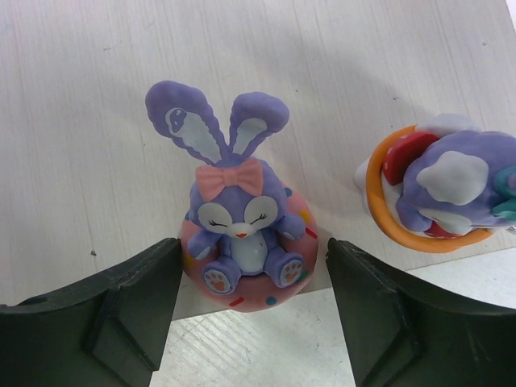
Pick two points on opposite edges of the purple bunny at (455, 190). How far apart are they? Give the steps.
Real size ~ 4.0 cm
Edge pixels: (455, 115), (455, 236)
Size in pixels = 236 - 115 = 121 px
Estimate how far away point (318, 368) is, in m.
0.210
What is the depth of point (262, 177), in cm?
10.8
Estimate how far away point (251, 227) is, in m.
0.115
